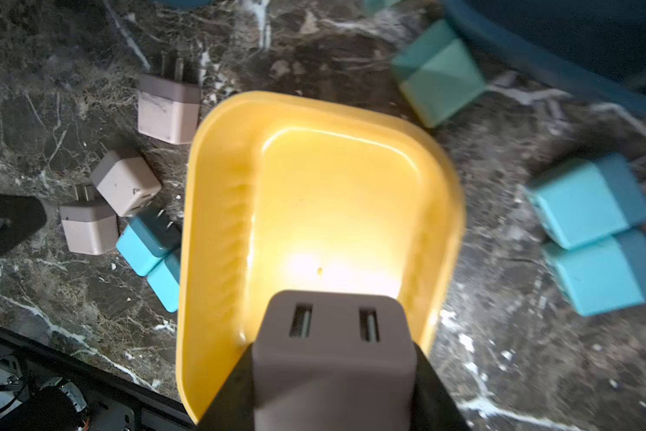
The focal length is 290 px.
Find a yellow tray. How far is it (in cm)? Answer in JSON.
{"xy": [326, 196], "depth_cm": 23.1}
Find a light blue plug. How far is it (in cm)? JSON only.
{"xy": [589, 201], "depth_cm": 16.4}
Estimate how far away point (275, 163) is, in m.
0.234
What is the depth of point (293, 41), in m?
0.218
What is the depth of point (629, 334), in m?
0.193
